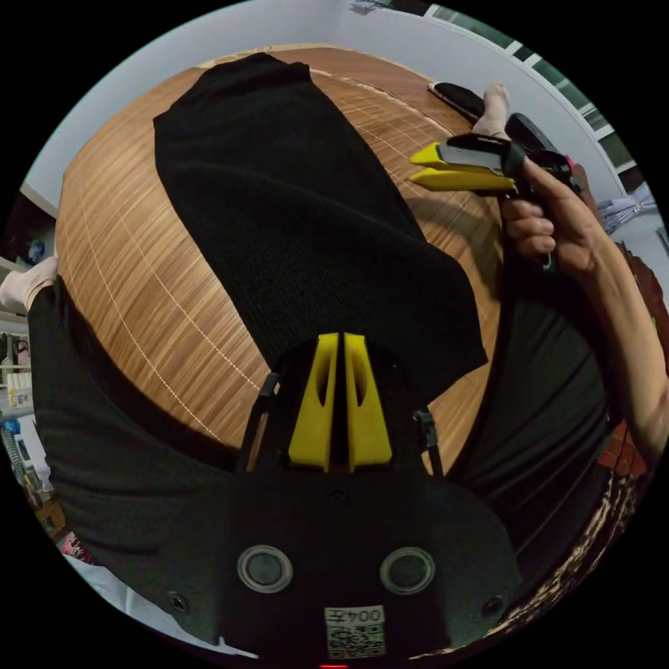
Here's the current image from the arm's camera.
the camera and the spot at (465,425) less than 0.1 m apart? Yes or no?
no

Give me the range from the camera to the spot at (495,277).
0.272 m

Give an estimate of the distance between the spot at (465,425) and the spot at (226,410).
0.339 m

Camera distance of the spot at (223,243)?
0.187 m

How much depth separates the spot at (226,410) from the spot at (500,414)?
0.029 m

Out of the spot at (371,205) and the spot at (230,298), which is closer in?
the spot at (230,298)

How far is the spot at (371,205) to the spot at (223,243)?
0.193 m

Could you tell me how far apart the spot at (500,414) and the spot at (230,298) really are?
0.397 m

